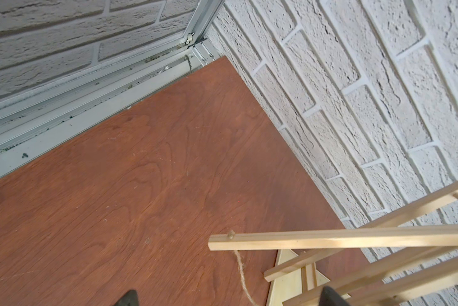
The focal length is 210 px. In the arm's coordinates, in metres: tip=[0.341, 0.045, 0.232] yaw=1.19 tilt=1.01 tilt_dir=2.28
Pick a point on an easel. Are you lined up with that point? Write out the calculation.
Easel: at (441, 240)
Where the gripper would land, going straight down: (127, 277)
Gap right in the image ≈ 0.174 m
Gap up in the image ≈ 0.028 m
Image right, in the arm's axes = (cos(yaw), sin(yaw)) = (cos(1.19), sin(1.19)) = (0.372, 0.928)
Image up, in the arm's axes = (-sin(yaw), cos(yaw)) = (-0.928, 0.372)
Move = gap right * image right + gap up * image up = 0.174 * (0.372, 0.928) + 0.028 * (-0.928, 0.372) = (0.039, 0.172) m
Target = tip + move = (0.341, 0.045) + (0.039, 0.172) = (0.380, 0.217) m
Length of the move = sqrt(0.039^2 + 0.172^2) = 0.176 m
Lined up (within 0.02 m)? 0.176 >= 0.02, so no
